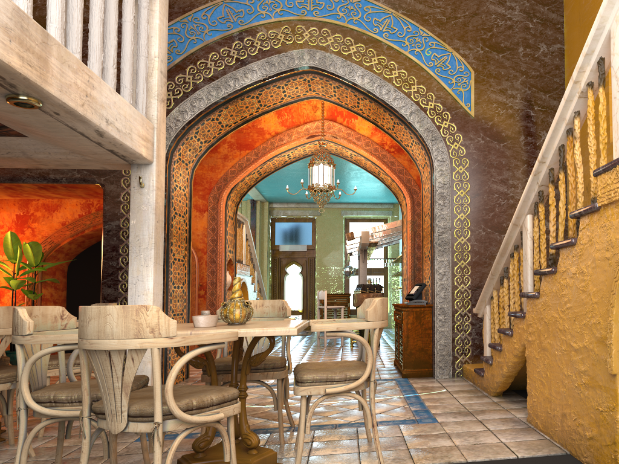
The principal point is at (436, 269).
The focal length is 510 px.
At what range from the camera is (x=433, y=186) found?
7423mm

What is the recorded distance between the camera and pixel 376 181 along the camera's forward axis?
14.7 metres

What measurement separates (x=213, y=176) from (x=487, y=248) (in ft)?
19.2

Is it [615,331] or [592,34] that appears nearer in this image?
[615,331]

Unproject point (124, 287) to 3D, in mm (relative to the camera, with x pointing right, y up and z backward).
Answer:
(-4008, -247, -6688)

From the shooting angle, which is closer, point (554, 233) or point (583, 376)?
point (583, 376)

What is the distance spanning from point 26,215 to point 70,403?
859 cm

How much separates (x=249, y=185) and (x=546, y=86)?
6.49 metres

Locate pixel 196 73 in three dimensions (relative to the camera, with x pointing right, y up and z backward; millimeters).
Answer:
(-3255, 2650, -6976)

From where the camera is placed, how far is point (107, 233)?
670 centimetres

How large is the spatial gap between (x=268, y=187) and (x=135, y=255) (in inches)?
430

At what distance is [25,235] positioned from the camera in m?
9.42

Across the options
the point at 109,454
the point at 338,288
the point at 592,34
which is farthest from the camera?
the point at 338,288

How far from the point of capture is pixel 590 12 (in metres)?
7.00

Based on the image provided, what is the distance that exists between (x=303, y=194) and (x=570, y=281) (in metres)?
13.9

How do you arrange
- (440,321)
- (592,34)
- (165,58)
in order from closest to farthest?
1. (592,34)
2. (165,58)
3. (440,321)

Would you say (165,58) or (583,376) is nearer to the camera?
(583,376)

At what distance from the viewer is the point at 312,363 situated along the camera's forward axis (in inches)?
158

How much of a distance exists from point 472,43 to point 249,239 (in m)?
7.84

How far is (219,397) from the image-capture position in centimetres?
283

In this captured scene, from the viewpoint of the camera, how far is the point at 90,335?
253cm

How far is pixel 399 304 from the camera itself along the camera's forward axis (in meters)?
8.19

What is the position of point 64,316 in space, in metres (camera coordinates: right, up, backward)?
(-2.49, -0.32, -3.48)
